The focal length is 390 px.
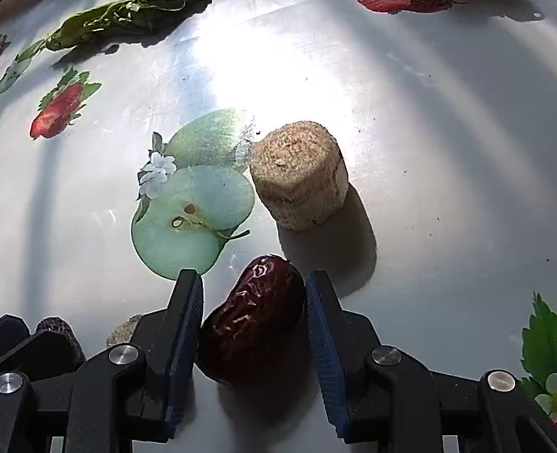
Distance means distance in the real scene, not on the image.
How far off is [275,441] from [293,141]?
0.102 metres

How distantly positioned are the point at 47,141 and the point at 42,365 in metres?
0.195

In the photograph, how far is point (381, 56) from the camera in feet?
0.583

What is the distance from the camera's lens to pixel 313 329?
10.9 centimetres

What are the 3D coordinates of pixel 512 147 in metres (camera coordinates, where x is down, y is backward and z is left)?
(-0.028, -0.133, -0.095)

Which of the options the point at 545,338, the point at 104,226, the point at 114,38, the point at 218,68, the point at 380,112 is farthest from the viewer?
the point at 114,38

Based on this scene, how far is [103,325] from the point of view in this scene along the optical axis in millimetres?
155

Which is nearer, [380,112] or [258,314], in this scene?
[258,314]

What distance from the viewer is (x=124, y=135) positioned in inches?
8.33

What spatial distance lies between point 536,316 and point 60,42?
39.8 centimetres

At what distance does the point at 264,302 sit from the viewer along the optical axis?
0.114 m

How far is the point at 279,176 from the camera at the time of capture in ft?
0.416

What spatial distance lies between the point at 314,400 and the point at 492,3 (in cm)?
21.9

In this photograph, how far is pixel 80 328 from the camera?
0.158m

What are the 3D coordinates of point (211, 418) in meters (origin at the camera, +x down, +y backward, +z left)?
(0.068, -0.124, 0.022)

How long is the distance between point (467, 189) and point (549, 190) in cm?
3.4

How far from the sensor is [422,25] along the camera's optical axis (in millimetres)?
178

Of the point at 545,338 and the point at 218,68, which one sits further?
the point at 218,68

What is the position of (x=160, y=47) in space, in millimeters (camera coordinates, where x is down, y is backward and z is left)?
(-128, -250, 85)

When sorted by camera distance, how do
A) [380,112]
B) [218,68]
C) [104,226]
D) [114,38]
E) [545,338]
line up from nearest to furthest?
[545,338] < [380,112] < [104,226] < [218,68] < [114,38]

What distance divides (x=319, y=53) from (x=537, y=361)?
17.6cm

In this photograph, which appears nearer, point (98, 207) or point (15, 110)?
point (98, 207)

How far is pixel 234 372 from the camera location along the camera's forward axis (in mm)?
111
